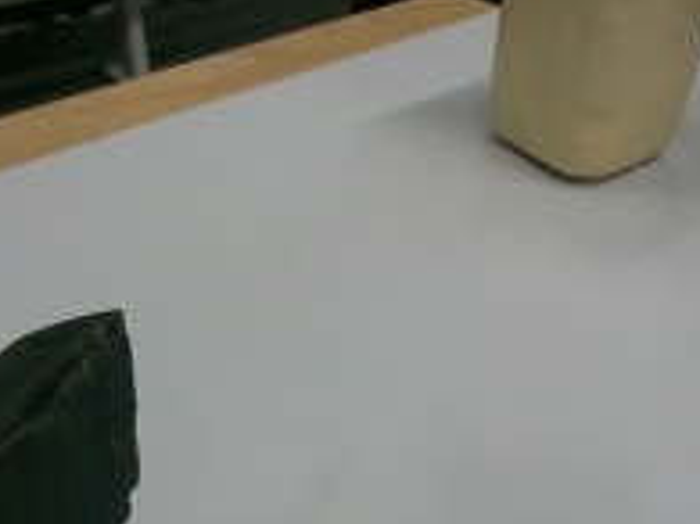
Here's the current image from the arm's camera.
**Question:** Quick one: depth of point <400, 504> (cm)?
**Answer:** 24 centimetres from the camera.

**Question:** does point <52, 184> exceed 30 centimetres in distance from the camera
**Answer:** yes

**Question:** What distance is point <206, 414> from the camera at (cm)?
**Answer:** The depth is 27 centimetres.

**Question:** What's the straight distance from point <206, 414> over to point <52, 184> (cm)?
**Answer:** It comes to 18 centimetres.

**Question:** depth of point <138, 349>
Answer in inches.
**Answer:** 12 inches from the camera.

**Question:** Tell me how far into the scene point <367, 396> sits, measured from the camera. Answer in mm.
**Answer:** Maybe 277 millimetres.

